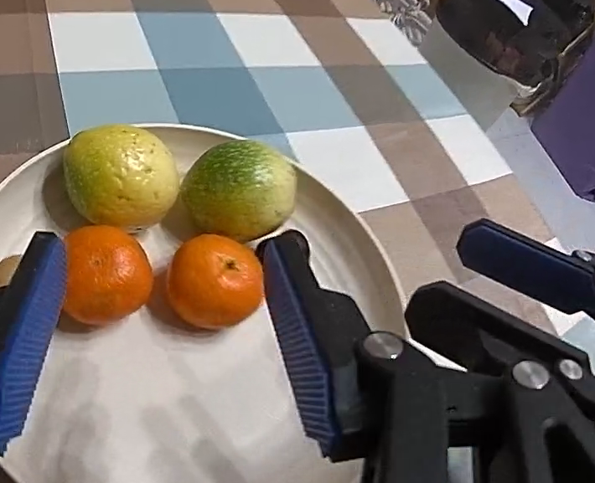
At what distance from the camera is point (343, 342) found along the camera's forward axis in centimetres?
9.2

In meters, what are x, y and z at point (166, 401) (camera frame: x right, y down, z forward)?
(-0.050, 0.068, 0.203)

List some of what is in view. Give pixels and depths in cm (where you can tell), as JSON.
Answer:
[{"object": "cream plate", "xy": [182, 475], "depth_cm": 18.9}, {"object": "small tan fruit", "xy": [3, 272]}]

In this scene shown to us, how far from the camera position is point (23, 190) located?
0.663 feet

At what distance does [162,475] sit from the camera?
7.34 inches

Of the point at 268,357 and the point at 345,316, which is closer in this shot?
the point at 345,316

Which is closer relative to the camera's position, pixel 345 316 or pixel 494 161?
pixel 345 316

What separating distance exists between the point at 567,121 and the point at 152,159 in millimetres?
1400

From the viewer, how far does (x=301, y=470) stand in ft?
0.68

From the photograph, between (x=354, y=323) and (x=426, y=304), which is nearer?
(x=354, y=323)

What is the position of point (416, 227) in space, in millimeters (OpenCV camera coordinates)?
(75, -6, 320)

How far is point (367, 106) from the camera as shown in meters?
0.37

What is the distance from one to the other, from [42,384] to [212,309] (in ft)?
0.25

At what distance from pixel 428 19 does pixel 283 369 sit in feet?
3.86

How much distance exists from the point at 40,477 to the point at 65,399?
39 millimetres

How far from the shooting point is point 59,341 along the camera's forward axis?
19.5 cm

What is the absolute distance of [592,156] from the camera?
1.26m

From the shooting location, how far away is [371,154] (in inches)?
13.49
